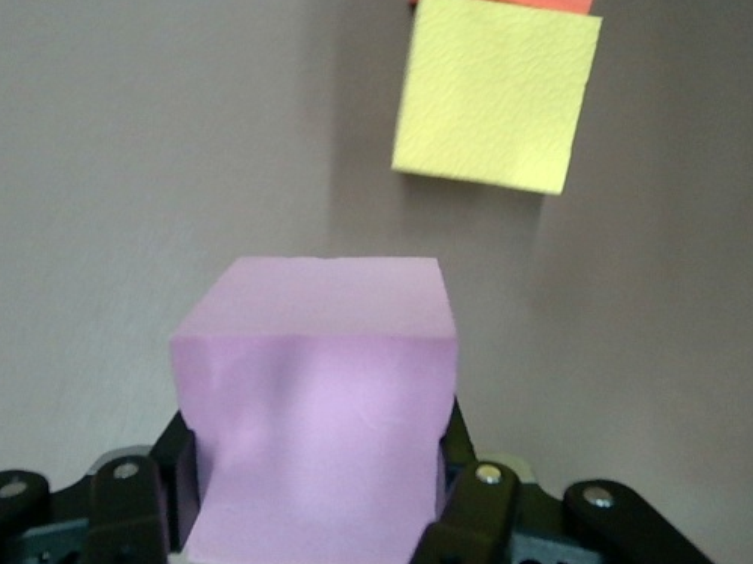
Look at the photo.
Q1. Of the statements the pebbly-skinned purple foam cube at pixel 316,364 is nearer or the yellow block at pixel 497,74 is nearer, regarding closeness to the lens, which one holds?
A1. the pebbly-skinned purple foam cube is nearer

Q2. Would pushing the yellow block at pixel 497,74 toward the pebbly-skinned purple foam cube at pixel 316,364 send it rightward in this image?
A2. no

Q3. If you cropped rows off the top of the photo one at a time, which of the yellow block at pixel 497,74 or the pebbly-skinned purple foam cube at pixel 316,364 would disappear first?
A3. the yellow block

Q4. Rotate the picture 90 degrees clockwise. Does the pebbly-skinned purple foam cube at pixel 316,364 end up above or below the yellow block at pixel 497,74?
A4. above

